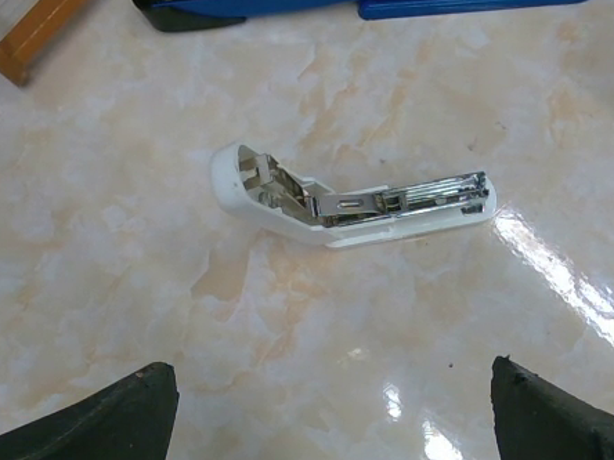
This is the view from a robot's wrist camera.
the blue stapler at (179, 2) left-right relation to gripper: left
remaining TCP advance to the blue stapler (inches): 10.5
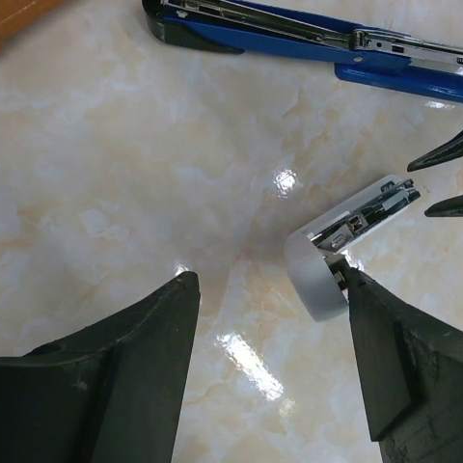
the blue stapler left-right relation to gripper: right
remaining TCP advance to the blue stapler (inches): 7.3
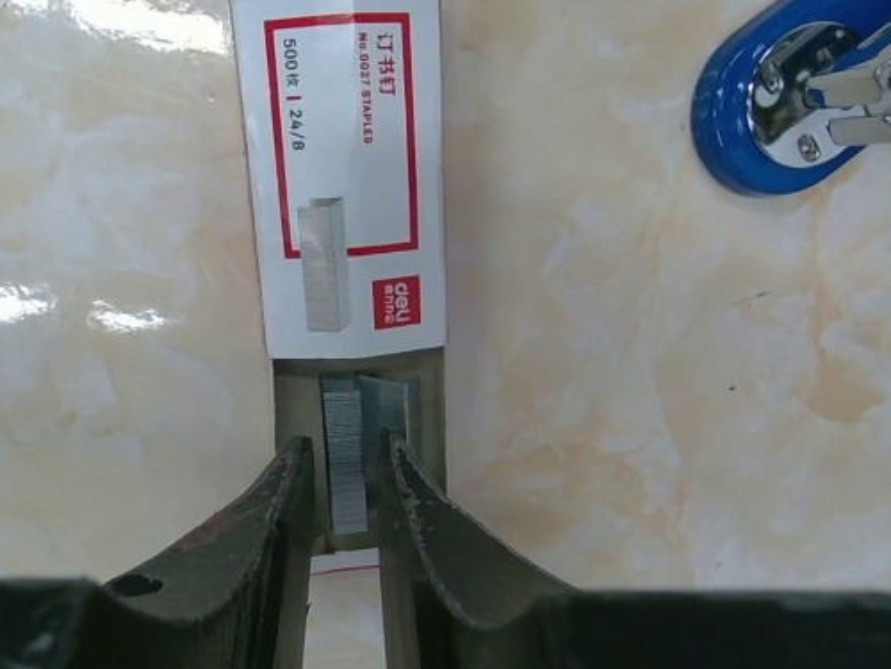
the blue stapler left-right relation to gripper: right
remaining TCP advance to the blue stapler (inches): 1.7
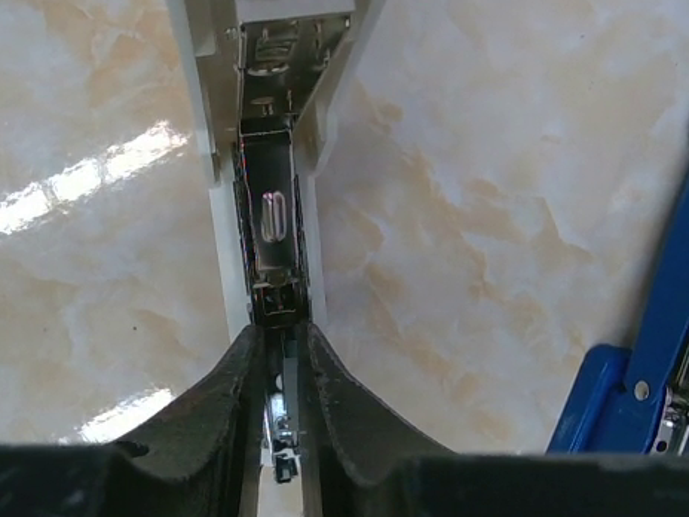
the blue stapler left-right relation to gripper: right
